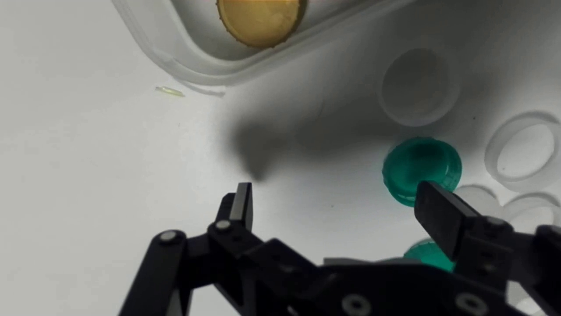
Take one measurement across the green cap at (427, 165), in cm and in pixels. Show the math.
Physical size ~ 4.3 cm
Opposite edges: (383, 183), (458, 154)
Apparent size = sqrt((458 - 383)**2 + (183 - 154)**2) = 80 px
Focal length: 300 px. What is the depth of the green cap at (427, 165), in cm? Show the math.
Distance = focal length * physical size / apparent size = 300 * 4.3 / 80 = 16.1 cm
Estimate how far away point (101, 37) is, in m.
0.150
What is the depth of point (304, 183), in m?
0.177
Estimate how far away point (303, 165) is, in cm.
17.3
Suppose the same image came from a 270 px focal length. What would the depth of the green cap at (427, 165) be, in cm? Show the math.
Distance = focal length * physical size / apparent size = 270 * 4.3 / 80 = 14.5 cm
